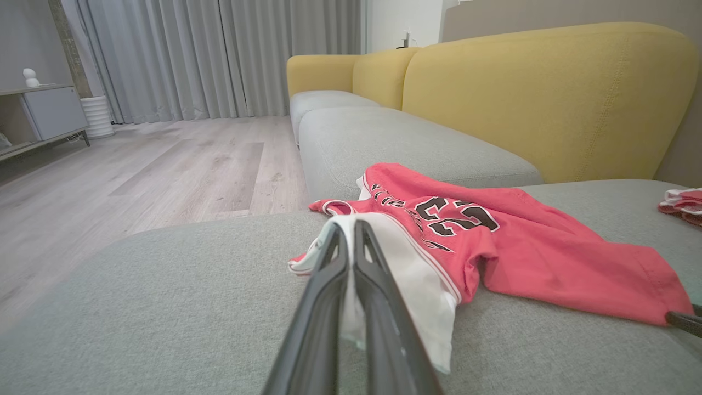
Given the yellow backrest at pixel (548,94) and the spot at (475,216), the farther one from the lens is the yellow backrest at pixel (548,94).
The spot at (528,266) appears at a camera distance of 9.5in.
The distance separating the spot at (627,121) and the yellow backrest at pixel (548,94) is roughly 7.3in.
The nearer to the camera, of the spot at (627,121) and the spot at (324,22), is the spot at (627,121).
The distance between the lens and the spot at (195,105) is 120.9in.
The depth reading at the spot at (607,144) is 23.9in.
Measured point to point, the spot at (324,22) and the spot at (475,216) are 138.1in apart.
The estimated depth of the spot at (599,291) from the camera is 8.7in.
